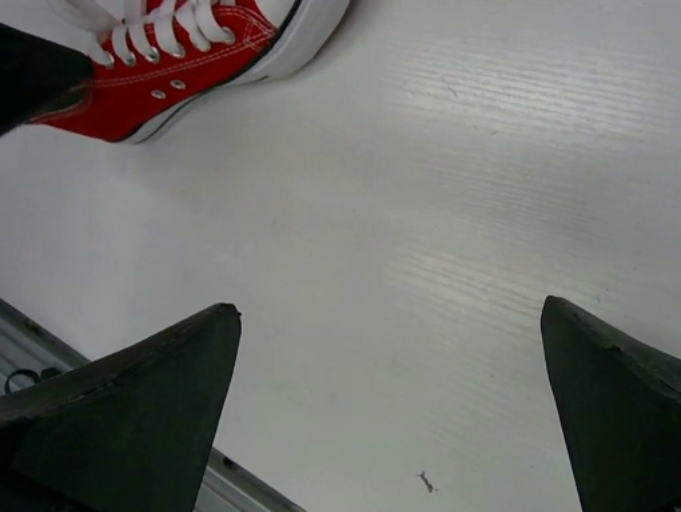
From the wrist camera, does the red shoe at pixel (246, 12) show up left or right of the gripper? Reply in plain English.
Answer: Left for the red shoe at pixel (246, 12).
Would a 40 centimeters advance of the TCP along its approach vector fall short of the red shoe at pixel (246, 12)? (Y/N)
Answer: N
